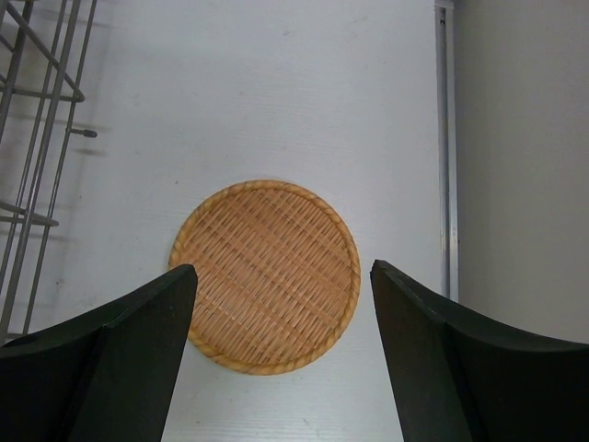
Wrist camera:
### which one closer to camera, the surface at column 154, row 336 or the surface at column 436, row 260? Answer in a sentence.
In the depth comparison of the surface at column 154, row 336 and the surface at column 436, row 260, the closer one is the surface at column 154, row 336.

### which one closer to camera, the surface at column 372, row 29 or the surface at column 551, row 326? Answer in a sentence.
In the depth comparison of the surface at column 372, row 29 and the surface at column 551, row 326, the closer one is the surface at column 551, row 326.

### which one closer to camera, the surface at column 75, row 213 or the surface at column 330, row 136? Answer in a sentence.
In the depth comparison of the surface at column 75, row 213 and the surface at column 330, row 136, the closer one is the surface at column 75, row 213.

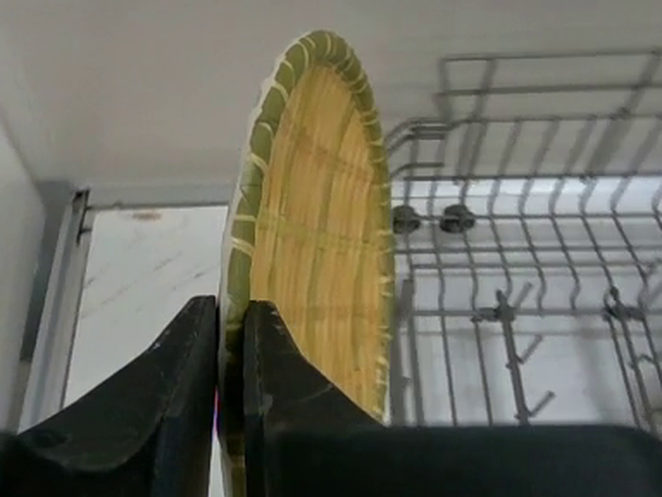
### which one closer to camera, the surface at column 559, row 254 or the surface at column 354, row 366? Answer in a sentence.
In the depth comparison of the surface at column 559, row 254 and the surface at column 354, row 366, the closer one is the surface at column 354, row 366.

### which one closer to camera, the surface at column 616, row 142 or the surface at column 369, row 325? Answer in a sentence.
In the depth comparison of the surface at column 616, row 142 and the surface at column 369, row 325, the closer one is the surface at column 369, row 325.

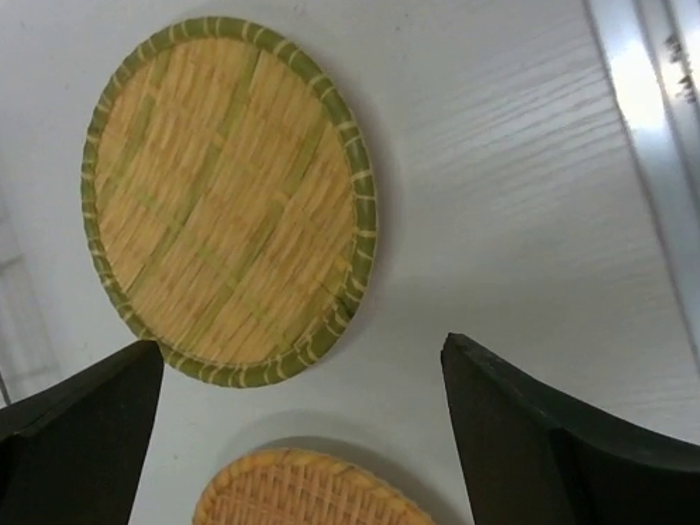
### which one closer to camera, the surface at column 665, row 10 or the surface at column 79, row 103? Answer in a sentence.
In the depth comparison of the surface at column 665, row 10 and the surface at column 79, row 103, the closer one is the surface at column 665, row 10.

### which one closer to camera, the surface at column 76, row 131 or the surface at column 240, row 196? Answer in a sentence.
In the depth comparison of the surface at column 76, row 131 and the surface at column 240, row 196, the closer one is the surface at column 240, row 196.

